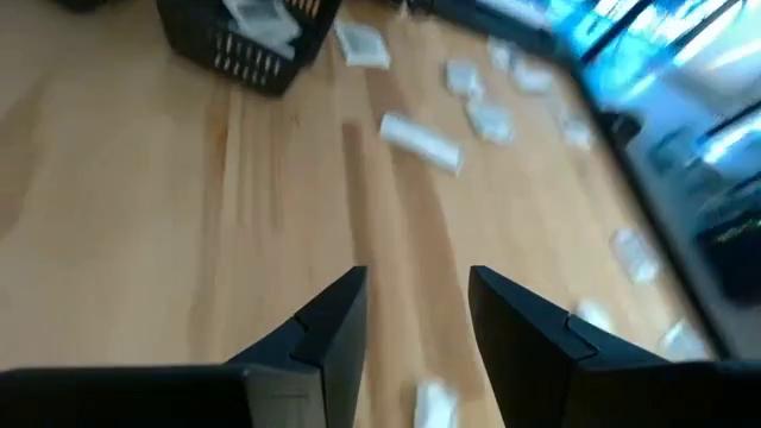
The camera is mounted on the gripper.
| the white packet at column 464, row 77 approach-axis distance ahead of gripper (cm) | 39.7 |
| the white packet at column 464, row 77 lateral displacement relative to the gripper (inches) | right by 3.1 |
